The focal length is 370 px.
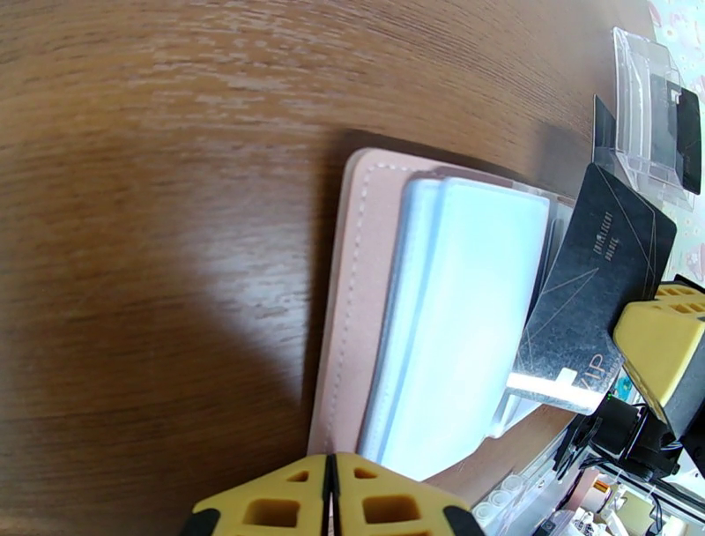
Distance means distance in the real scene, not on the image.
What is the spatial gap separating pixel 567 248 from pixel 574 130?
64 mm

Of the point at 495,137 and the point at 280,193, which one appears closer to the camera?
the point at 280,193

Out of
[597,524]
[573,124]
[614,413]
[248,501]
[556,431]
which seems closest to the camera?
[248,501]

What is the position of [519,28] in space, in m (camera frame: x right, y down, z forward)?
(0.062, -0.082, 0.088)

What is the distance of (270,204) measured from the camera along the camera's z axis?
6.4 cm

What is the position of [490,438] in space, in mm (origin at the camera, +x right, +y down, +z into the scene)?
(74, 76, 152)

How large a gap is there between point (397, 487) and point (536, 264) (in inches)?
3.07

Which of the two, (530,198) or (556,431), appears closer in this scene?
(530,198)

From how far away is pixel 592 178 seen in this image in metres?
0.094

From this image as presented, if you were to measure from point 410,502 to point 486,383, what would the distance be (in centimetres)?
5.6

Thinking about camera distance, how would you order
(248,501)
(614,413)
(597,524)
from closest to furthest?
(248,501) < (614,413) < (597,524)

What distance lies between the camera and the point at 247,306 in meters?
0.067

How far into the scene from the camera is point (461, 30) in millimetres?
76

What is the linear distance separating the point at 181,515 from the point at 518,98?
6.00 inches

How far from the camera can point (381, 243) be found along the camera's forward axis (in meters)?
0.073

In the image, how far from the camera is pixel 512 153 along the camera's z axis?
0.327 feet

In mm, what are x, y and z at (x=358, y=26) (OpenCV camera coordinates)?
(5, -51, 62)

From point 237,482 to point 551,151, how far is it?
147 mm

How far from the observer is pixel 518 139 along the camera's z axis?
10.0cm

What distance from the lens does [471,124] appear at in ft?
0.284

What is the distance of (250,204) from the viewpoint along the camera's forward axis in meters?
0.062

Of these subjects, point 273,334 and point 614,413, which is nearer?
point 273,334

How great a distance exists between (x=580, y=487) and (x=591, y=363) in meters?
0.901
